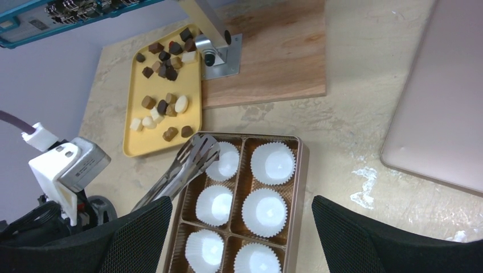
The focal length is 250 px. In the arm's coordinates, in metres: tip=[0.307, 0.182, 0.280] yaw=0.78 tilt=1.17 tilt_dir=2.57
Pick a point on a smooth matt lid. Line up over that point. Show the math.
Smooth matt lid: pixel (438, 114)
Spot straight below the gripper: (324, 221)
Offset right in the picture ≈ 0.175 m
Offset up in the picture ≈ 0.137 m
Picture right, in the arm's axes = (cos(yaw), sin(yaw)) = (cos(0.78), sin(0.78)) = (0.711, 0.703)
Picture up, in the arm's axes = (-sin(yaw), cos(yaw)) = (-0.703, 0.711)
Move = offset right × picture right + offset up × picture up = 0.175 × (0.711, 0.703) + 0.137 × (-0.703, 0.711) = (0.028, 0.220) m
New position = tip + move = (0.307, 0.182) + (0.028, 0.220) = (0.335, 0.402) m
Length of the move = √(0.028² + 0.220²) = 0.222 m
Lined up before moving (within 0.02 m)? 0.222 ≥ 0.02, so no
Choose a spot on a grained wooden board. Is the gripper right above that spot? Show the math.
Grained wooden board: pixel (279, 56)
Spot straight below the gripper: (324, 221)
Offset right in the picture ≈ -0.043 m
Offset up in the picture ≈ 0.304 m
Picture right, in the arm's axes = (cos(yaw), sin(yaw)) = (cos(0.78), sin(0.78)) = (0.711, 0.703)
Picture up, in the arm's axes = (-sin(yaw), cos(yaw)) = (-0.703, 0.711)
Move = offset right × picture right + offset up × picture up = -0.043 × (0.711, 0.703) + 0.304 × (-0.703, 0.711) = (-0.244, 0.186) m
New position = tip + move = (0.307, 0.182) + (-0.244, 0.186) = (0.063, 0.368) m
Length of the move = √((-0.244)² + 0.186²) = 0.307 m
Lined up (within 0.02 m)? 0.307 ≥ 0.02, so no
